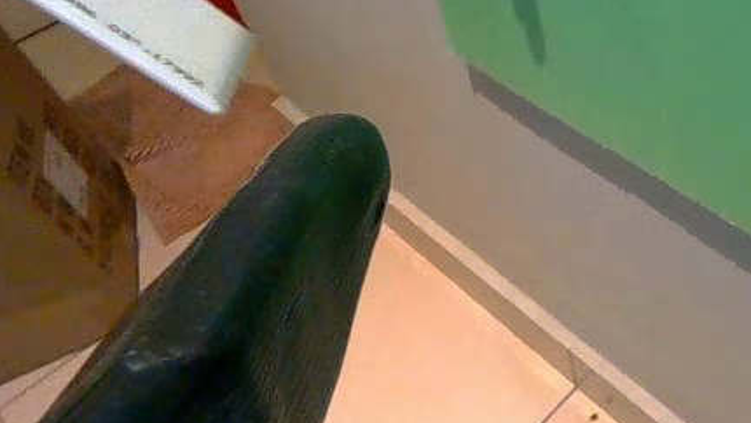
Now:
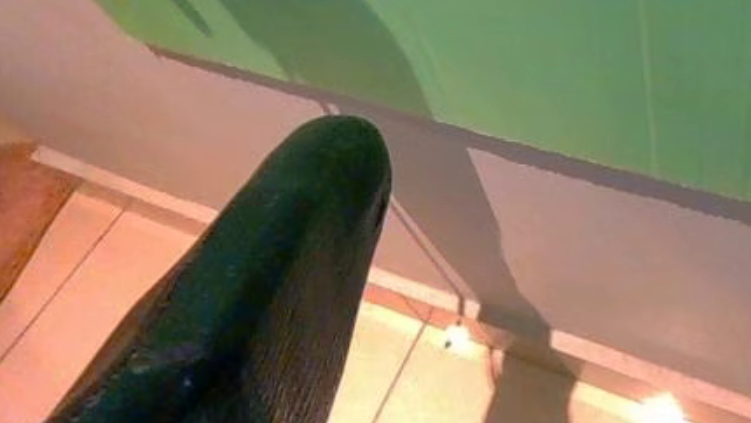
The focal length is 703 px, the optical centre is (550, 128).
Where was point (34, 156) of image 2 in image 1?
[274, 103]
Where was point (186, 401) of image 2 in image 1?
on the gripper
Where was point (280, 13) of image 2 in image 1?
[643, 84]
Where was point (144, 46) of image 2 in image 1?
[460, 59]
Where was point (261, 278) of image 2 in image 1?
on the gripper
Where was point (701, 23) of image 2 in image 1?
out of view
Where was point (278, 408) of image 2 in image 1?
on the gripper
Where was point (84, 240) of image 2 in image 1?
hidden
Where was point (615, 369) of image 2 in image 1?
out of view
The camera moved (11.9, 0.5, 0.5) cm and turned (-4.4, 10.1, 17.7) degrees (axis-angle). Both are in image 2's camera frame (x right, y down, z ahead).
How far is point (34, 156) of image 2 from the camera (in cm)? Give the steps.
Match in image 1: (274, 103)
Lens distortion: small
With the camera's turn undone = (274, 103) rotated by (4.4, -10.1, -17.7) degrees = (118, 158)
Parallax in x = 118 - 34 = 84 px
Pixels from centre = 118 - 550 = -432 px
Depth = (focal length * move right - pixels from centre * move ahead) / parallax = (703 * 11.9 - (-432) * 0.5) / 84 = (8365.7 - (-216)) / 84 = 8581.7 / 84 = 102.2 cm
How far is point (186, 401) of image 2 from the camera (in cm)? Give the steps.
Match in image 1: it moves with the camera, so can't triangulate
Estimated depth ≈ 5.4 cm
